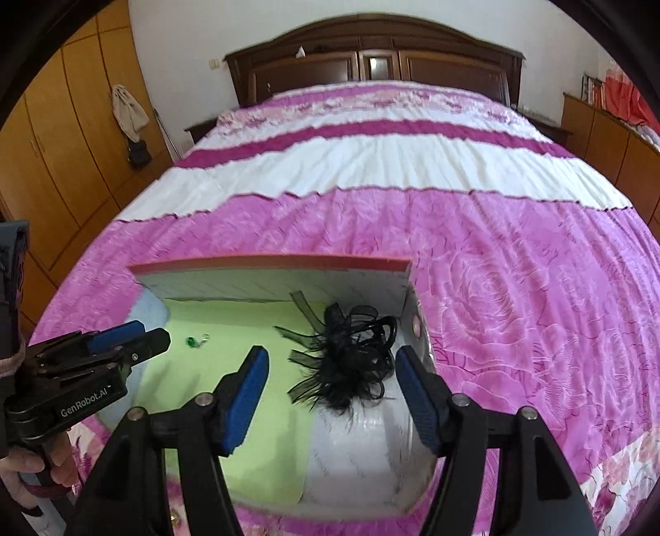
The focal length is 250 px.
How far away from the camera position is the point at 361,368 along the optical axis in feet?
0.54

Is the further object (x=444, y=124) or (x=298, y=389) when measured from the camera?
(x=444, y=124)

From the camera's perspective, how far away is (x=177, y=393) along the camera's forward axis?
197 mm

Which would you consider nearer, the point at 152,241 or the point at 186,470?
the point at 186,470

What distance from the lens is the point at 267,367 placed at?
0.11 m

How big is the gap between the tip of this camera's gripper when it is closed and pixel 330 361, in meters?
0.06

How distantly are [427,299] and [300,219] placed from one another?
193mm

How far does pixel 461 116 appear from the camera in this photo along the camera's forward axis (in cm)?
67.5

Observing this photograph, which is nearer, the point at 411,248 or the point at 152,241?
the point at 411,248

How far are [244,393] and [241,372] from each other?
1.1 cm

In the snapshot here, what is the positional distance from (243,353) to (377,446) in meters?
0.14

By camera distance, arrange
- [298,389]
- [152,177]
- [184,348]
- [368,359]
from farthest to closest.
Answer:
[152,177] → [184,348] → [298,389] → [368,359]

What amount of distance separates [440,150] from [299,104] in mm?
879

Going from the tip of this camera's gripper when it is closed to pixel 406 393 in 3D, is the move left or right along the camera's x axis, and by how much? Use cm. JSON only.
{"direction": "right", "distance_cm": 3.1}

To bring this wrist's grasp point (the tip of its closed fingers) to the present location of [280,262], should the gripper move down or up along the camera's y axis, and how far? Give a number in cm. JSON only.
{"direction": "up", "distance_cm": 5.3}

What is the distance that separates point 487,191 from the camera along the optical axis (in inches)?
13.16

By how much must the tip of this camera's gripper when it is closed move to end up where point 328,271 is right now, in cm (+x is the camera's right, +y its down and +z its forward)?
(-0.2, -4.7, 4.1)

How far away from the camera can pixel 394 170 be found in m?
0.40

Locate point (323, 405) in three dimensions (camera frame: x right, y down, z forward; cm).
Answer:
(-0.5, 9.0, 17.8)

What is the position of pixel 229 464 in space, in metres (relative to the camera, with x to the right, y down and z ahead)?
(-0.079, 0.140, 0.152)

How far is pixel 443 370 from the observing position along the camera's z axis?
17.8 cm

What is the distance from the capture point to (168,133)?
161.2 centimetres

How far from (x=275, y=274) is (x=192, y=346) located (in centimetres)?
13.3

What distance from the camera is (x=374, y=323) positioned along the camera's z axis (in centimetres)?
18.3

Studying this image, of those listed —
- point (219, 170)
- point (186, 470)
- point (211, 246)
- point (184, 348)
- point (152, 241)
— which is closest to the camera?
point (186, 470)

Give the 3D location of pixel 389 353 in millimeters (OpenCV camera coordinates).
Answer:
(42, 47, 173)

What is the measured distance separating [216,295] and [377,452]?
0.20m
